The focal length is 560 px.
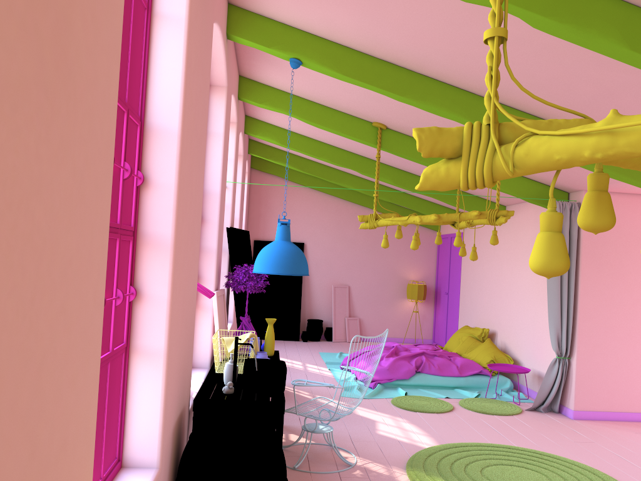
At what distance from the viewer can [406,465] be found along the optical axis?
16.6ft

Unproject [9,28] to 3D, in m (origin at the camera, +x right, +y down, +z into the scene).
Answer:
(-0.56, -0.39, 1.00)

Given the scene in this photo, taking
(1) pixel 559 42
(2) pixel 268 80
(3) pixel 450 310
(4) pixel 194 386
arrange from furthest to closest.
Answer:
(3) pixel 450 310 → (2) pixel 268 80 → (4) pixel 194 386 → (1) pixel 559 42

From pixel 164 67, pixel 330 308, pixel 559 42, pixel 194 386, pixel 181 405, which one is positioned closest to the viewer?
pixel 164 67

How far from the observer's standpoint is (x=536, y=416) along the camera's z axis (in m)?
7.10

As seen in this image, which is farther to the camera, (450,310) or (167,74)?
(450,310)

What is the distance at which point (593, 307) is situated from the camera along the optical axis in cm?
712

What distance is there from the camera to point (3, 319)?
1047mm

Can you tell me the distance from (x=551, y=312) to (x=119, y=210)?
6155mm

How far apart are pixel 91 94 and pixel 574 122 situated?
133 centimetres

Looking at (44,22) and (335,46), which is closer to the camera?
(44,22)

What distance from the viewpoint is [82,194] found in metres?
1.45

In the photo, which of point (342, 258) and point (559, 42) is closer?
point (559, 42)

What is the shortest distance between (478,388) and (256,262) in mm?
4963

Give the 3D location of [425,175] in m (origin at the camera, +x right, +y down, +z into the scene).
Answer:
(0.32, -0.21, 1.67)

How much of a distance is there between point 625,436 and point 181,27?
6.45 meters

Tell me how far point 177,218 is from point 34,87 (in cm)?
186

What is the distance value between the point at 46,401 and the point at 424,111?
5543 mm

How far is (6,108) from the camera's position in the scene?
39.8 inches

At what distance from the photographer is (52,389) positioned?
132 cm

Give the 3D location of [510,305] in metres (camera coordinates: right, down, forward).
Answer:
(3.10, 0.96, 9.06)

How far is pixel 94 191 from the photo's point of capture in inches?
60.6

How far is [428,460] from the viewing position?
5.14m
